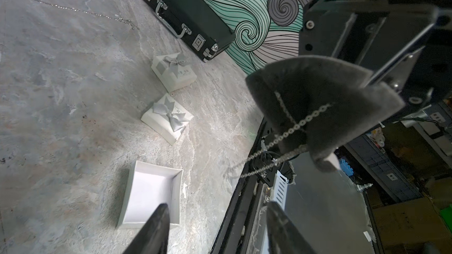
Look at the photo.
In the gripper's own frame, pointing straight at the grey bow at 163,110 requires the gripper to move down.
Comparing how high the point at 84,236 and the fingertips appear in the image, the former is lower.
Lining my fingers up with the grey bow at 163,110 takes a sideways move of 3.8 in left.
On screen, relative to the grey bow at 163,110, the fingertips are lower.
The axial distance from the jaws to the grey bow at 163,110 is 8.7 in.
